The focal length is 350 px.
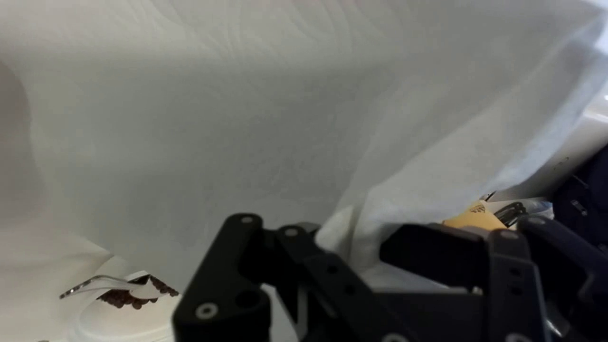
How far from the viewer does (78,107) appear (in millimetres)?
229

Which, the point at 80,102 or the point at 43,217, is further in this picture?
the point at 43,217

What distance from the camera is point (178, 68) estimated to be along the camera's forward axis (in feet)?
0.708

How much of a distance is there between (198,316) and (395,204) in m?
0.086

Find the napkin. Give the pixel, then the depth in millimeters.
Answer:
[199, 142], 241 millimeters

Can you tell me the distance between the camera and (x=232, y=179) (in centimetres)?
25.0

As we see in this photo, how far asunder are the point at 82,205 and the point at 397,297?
0.875 ft

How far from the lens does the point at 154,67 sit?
0.215 m

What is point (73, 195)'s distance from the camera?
0.269 metres

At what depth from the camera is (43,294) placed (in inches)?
13.60

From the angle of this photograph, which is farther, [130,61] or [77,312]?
[77,312]

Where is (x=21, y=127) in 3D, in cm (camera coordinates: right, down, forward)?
(-18.6, -2.9, 22.8)

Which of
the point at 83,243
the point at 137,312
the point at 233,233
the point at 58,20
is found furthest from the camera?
the point at 137,312

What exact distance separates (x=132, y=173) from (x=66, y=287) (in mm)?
196

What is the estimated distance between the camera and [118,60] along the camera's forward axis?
212 millimetres

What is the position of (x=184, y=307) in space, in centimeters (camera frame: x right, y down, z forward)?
(-3.0, 3.3, 8.7)

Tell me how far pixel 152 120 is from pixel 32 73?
7.1 centimetres

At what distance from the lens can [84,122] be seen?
23.5cm
